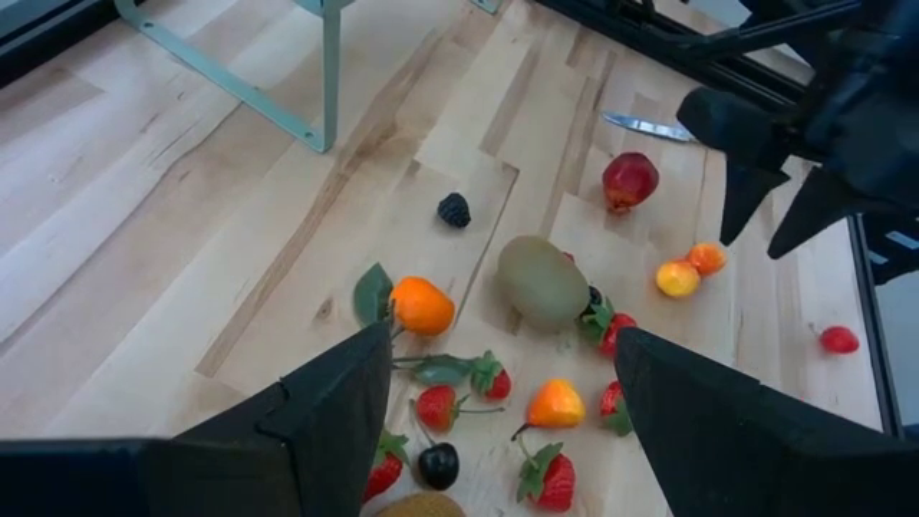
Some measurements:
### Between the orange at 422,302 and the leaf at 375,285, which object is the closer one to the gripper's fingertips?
The orange.

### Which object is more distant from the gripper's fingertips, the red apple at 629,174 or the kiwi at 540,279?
The red apple.

